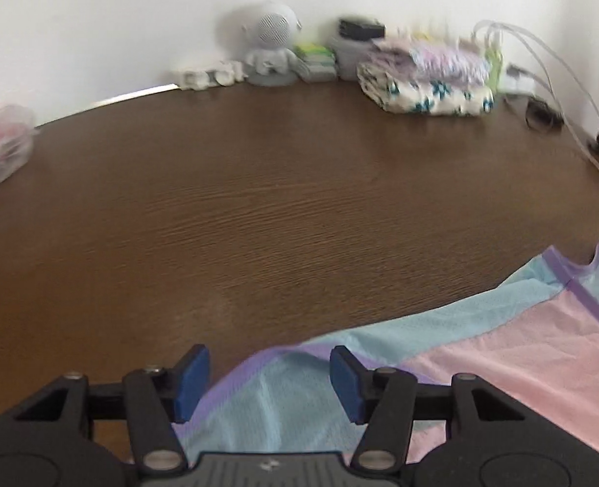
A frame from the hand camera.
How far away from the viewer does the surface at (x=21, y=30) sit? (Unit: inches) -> about 14.6 in
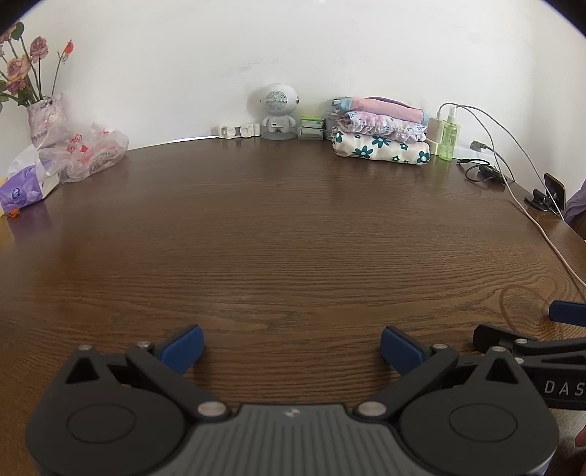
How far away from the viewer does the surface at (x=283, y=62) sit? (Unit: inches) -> about 20.2 in
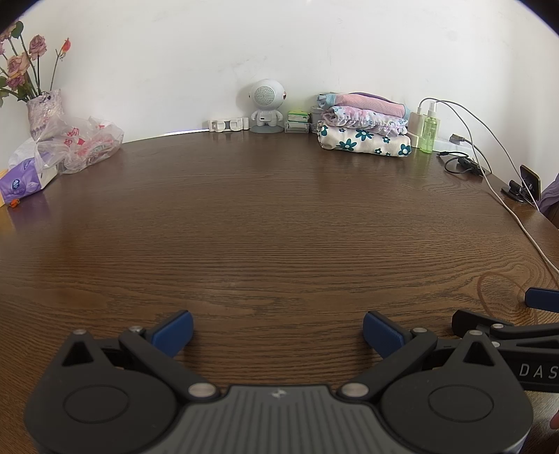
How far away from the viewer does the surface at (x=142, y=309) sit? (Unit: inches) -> about 6.4 in
